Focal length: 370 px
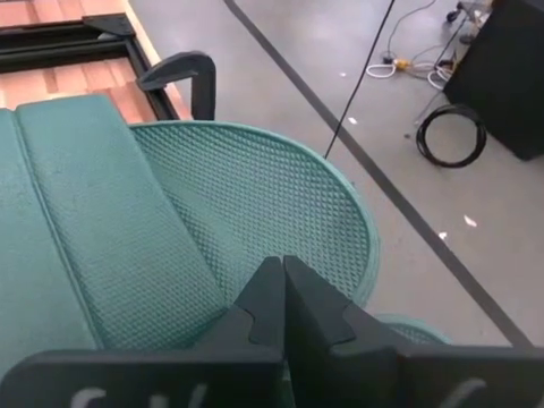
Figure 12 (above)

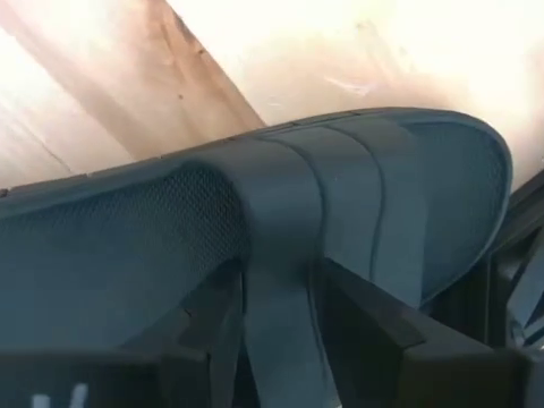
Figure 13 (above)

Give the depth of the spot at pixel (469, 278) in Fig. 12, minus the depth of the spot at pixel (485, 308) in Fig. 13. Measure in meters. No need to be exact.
1.2 m
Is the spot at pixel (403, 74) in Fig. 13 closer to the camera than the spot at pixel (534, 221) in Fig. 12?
yep
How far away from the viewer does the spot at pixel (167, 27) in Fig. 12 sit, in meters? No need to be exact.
1.7 m
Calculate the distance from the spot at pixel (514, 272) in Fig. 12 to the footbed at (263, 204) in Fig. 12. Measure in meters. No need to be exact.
1.5 m
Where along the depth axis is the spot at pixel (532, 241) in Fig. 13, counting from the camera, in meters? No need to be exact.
0.2 m
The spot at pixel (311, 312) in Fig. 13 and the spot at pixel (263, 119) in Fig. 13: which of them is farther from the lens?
the spot at pixel (263, 119) in Fig. 13
